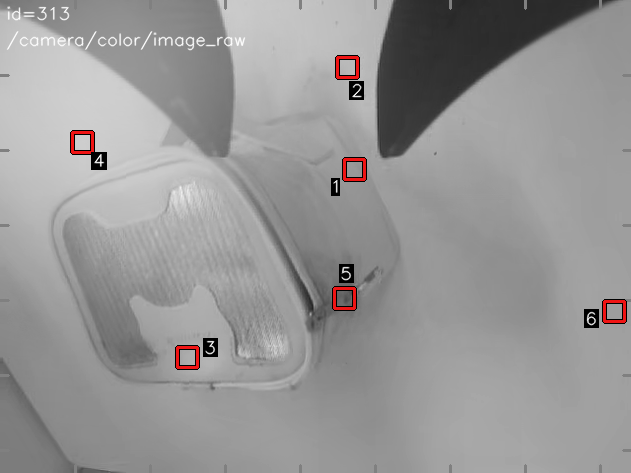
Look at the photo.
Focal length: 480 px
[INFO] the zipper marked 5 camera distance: 0.28 m
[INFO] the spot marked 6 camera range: 0.32 m
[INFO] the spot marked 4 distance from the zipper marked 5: 0.34 m
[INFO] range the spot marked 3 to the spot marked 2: 0.22 m
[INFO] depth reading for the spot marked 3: 0.32 m
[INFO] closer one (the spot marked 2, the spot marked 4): the spot marked 2
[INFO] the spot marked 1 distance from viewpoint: 0.34 m
